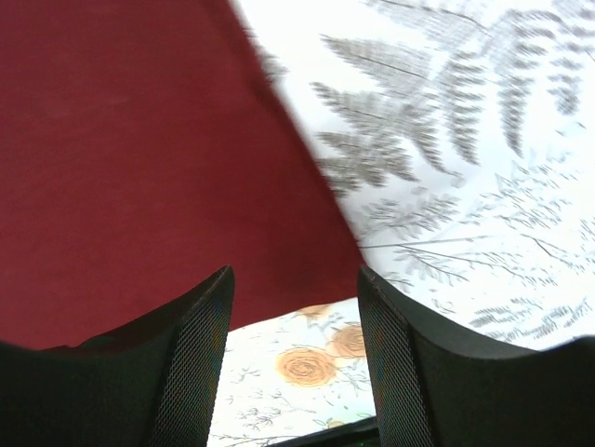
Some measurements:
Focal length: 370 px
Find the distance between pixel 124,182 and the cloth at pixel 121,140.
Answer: 0.8 inches
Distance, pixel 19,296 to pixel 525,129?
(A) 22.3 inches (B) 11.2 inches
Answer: B
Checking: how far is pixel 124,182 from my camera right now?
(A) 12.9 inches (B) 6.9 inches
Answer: B
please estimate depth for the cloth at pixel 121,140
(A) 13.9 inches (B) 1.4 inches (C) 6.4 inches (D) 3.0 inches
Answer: C
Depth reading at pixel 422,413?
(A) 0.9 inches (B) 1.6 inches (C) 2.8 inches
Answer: C
